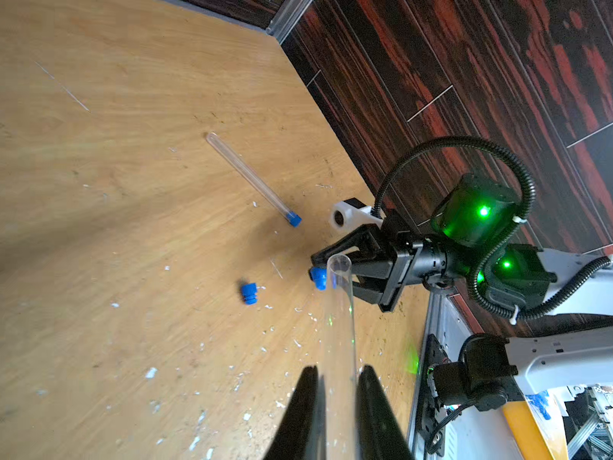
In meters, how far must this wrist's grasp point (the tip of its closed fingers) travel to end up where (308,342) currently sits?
0.24

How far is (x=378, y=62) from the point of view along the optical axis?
22.54 inches

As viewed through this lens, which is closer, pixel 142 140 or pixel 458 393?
pixel 142 140

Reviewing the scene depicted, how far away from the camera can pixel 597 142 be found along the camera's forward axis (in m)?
0.44

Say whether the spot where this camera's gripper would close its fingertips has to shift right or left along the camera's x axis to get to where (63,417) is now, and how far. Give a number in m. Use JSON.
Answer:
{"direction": "left", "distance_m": 0.161}

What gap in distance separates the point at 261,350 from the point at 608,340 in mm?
454

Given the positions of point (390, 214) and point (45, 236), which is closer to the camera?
point (45, 236)

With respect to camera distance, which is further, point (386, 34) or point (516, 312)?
point (386, 34)

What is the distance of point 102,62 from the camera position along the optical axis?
0.30 m

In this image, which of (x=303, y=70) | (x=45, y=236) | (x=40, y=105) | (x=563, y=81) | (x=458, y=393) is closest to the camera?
(x=45, y=236)

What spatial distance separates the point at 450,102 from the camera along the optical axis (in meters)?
0.53

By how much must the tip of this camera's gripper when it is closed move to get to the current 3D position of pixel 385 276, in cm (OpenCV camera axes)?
(7.1, -0.7, 16.0)

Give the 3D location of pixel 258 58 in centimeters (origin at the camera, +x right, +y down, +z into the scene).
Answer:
(-9.1, -32.1, 53.2)

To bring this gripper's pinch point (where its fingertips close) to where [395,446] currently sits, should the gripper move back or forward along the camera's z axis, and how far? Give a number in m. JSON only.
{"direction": "back", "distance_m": 0.037}

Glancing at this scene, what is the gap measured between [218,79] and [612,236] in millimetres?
806

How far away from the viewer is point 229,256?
302 mm

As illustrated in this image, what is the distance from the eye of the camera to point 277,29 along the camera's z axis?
612mm

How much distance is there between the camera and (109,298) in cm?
21.8

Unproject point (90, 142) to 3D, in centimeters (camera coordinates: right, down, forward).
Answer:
(-19.3, -7.4, 25.7)

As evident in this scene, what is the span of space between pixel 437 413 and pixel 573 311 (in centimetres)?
26.3

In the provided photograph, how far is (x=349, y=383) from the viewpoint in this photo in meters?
0.08

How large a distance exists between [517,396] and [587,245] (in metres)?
0.38

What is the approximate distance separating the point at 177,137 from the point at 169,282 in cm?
16.6

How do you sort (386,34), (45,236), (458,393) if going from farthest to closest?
(386,34) > (458,393) > (45,236)

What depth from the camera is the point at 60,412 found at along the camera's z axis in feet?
0.58

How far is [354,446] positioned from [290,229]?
0.33m

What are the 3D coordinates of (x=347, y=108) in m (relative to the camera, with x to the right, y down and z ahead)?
(0.106, -0.283, 0.641)
